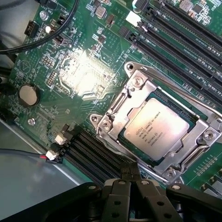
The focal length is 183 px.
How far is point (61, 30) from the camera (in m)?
0.135
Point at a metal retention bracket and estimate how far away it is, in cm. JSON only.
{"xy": [116, 107], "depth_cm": 15.2}
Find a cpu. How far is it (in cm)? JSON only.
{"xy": [154, 129], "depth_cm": 14.5}
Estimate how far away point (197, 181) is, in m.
0.154
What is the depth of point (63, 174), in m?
0.179
